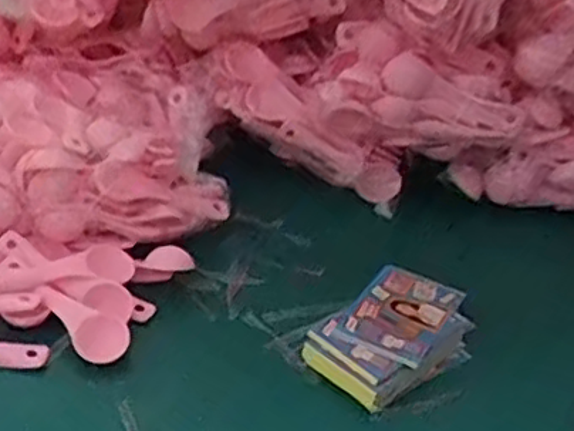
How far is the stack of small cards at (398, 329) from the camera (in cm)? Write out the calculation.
Edge pixels: (335, 387), (454, 287)
Actual size ≈ 10.5 cm
Size in the image = √((454 - 335)² + (387 - 287)²) = 155 px
Focal length ≈ 810 px
Distance from the camera = focal length · actual size / size in the image = 810 · 10.5 / 155 = 54.9 cm
